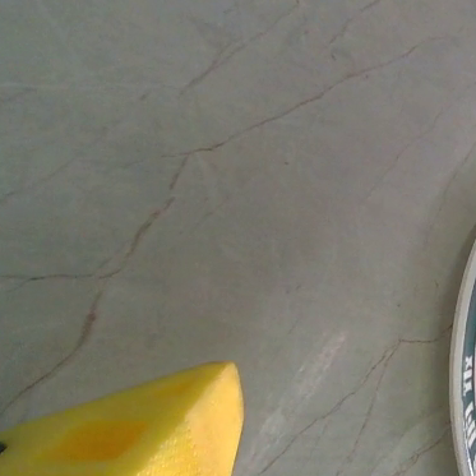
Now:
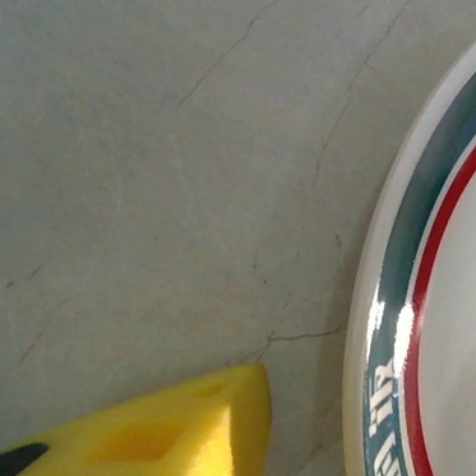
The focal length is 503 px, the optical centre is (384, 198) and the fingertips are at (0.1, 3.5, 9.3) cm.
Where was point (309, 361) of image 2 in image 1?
[419, 356]
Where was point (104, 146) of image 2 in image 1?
[329, 223]
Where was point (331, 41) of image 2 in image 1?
[435, 166]
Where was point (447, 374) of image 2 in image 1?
out of view
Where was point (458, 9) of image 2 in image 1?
out of view
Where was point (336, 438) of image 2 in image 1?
[434, 410]
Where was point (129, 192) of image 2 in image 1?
[339, 248]
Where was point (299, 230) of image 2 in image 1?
[416, 275]
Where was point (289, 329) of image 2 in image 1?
[409, 336]
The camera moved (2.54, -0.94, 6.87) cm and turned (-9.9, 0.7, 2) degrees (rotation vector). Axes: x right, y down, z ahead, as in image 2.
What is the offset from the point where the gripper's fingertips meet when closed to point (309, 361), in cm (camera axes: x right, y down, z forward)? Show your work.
Match in image 1: (419, 356)
Lens distortion: small
Without the rotation = (419, 356) rotated by (9.9, -0.7, -2) degrees = (415, 263)
Shift in x = 415 - 309 = 106 px
Pixels from centre = 415 - 384 = 31 px
Depth = (focal length · move right - pixels from centre · move ahead) / shift = (503 · 2.54 - 31 · 6.87) / 106 = (1277.62 - 212.97) / 106 = 1064.65 / 106 = 10.0 cm
Right of the camera = (x - centre x) · depth / focal length = (309 - 384) · 10.0 / 503 = -1.5 cm
Down from the camera = (y - centre y) · depth / focal length = (361 - 198) · 10.0 / 503 = 3.2 cm
Offset = (right, down, depth) - fingertips = (-1.5, 3.2, 10.0) - (0.1, 3.5, 9.3) = (-1.6, -0.3, 0.7) cm
Is that point where the fingertips would close? maybe
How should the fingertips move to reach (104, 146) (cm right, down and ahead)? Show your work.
Match in image 1: (329, 223)
Lens distortion: small
Without the rotation = (329, 223) rotated by (9.9, -0.7, -2) degrees = (322, 138)
Shift in x = 322 - 104 = 218 px
Pixels from centre = 322 - 384 = -62 px
Depth = (focal length · move right - pixels from centre · move ahead) / shift = (503 · 2.54 - (-62) · 6.87) / 218 = (1277.62 - (-425.94)) / 218 = 1703.56 / 218 = 7.8 cm
Right of the camera = (x - centre x) · depth / focal length = (104 - 384) · 7.8 / 503 = -4.3 cm
Down from the camera = (y - centre y) · depth / focal length = (146 - 198) · 7.8 / 503 = -0.8 cm
Offset = (right, down, depth) - fingertips = (-4.3, -0.8, 7.8) - (0.1, 3.5, 9.3) = (-4.4, -4.3, -1.5) cm
Is that point where the fingertips would close? no
